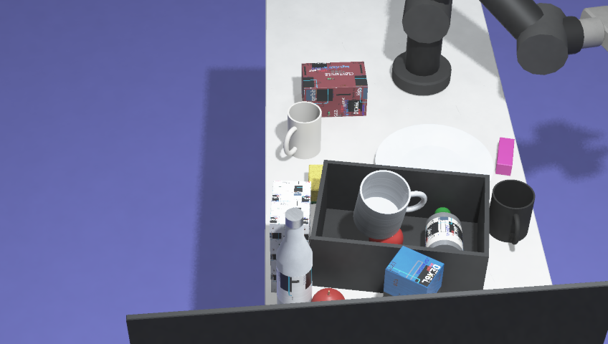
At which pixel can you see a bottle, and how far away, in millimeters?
(294, 261), 1734 millimeters

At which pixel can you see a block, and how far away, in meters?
(505, 156), 2.098 meters

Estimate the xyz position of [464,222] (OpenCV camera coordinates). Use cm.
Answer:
(29.9, 9.4, 200.2)

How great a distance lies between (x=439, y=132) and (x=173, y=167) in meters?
1.19

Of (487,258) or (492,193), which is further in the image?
(492,193)

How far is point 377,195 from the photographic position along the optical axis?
1928mm

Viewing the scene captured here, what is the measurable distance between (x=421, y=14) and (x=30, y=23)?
6.354 feet

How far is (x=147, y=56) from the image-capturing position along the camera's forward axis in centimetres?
354.4

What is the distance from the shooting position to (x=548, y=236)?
9.702 ft

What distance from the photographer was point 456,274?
5.981ft

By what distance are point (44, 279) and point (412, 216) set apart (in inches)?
48.37

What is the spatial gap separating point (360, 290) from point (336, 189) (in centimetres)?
20.9

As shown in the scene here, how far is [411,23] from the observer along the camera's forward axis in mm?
2165

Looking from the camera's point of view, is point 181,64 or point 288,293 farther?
point 181,64

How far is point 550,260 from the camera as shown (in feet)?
9.49

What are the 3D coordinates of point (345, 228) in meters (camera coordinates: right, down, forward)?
(0.078, 0.104, 1.990)

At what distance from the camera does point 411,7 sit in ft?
7.02

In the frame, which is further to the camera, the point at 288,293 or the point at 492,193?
the point at 492,193

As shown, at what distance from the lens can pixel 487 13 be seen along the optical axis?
3.73 meters
